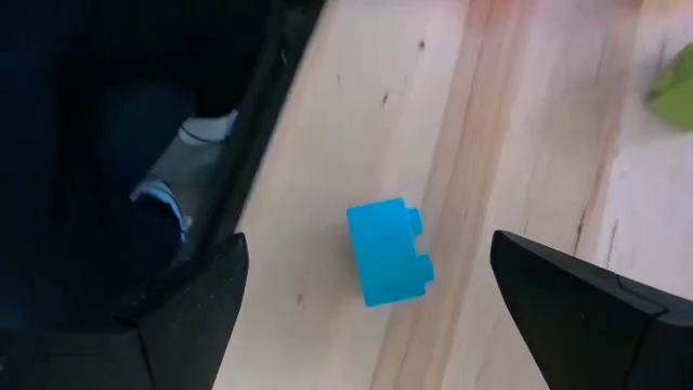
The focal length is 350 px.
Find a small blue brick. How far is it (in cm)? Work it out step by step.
Position in the image: (386, 226)
Endpoints: (380, 202), (401, 299)
Span in pixels = sqrt((401 - 380)^2 + (299 - 202)^2) = 99 px
Physical span: about 3.2 cm
Distance from the camera = focal length * physical span / span in pixels = 350 * 3.2 / 99 = 11.3 cm
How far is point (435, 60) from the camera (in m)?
0.160
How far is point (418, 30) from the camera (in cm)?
16.4
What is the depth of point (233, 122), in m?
0.160
